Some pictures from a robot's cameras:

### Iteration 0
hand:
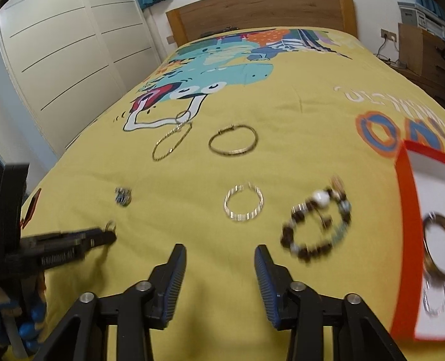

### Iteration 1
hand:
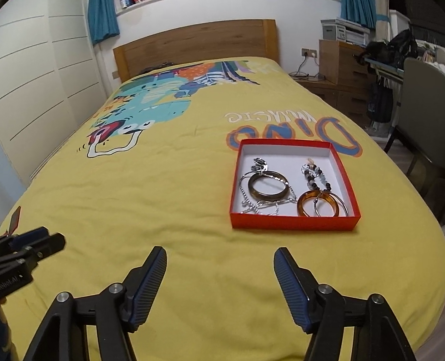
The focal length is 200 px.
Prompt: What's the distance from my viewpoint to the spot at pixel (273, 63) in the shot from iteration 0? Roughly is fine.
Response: 56 cm

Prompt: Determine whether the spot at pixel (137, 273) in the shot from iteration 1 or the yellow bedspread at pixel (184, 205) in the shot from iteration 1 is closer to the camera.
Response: The spot at pixel (137, 273) in the shot from iteration 1

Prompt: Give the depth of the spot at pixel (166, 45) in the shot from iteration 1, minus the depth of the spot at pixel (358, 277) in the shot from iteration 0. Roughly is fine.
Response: 136 cm

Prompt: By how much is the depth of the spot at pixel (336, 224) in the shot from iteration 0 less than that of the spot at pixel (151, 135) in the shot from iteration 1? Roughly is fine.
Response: 43 cm

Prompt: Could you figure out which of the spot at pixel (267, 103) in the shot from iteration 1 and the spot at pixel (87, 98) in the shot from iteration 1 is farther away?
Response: The spot at pixel (87, 98) in the shot from iteration 1

